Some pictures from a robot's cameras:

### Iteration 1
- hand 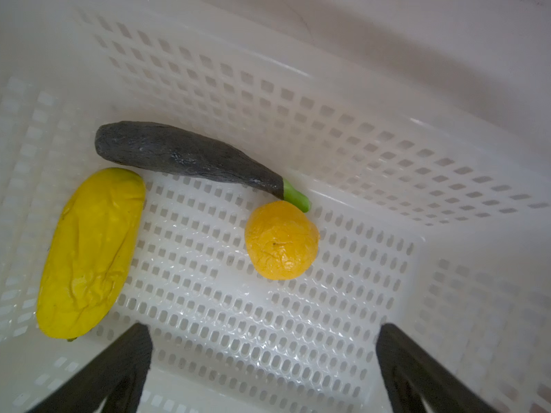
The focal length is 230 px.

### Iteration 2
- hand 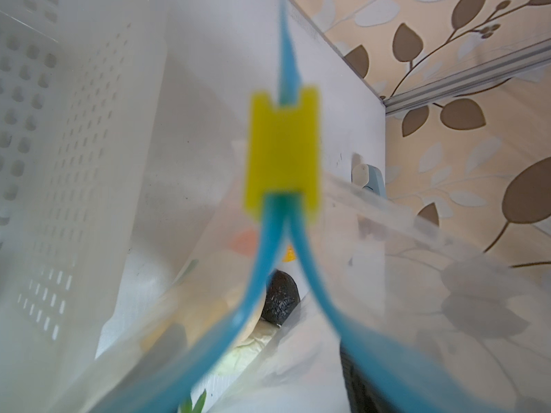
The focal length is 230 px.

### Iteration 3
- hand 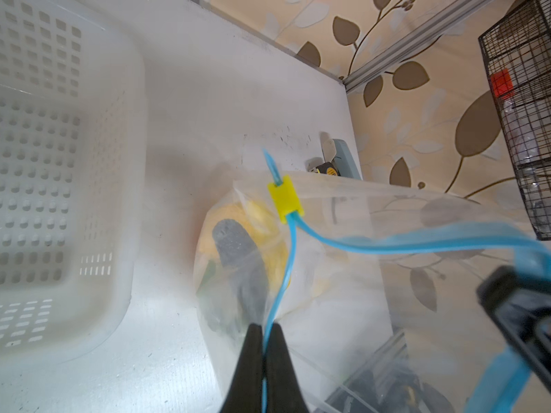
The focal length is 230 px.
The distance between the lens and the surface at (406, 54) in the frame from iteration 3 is 66.0 centimetres.
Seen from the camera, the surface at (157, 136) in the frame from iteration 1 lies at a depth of 16.0 centimetres.
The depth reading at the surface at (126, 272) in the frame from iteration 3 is 17.9 centimetres.
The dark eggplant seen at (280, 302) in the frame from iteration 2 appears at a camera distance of 26.2 centimetres.
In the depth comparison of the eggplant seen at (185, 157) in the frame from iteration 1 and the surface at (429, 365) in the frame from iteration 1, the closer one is the surface at (429, 365) in the frame from iteration 1.
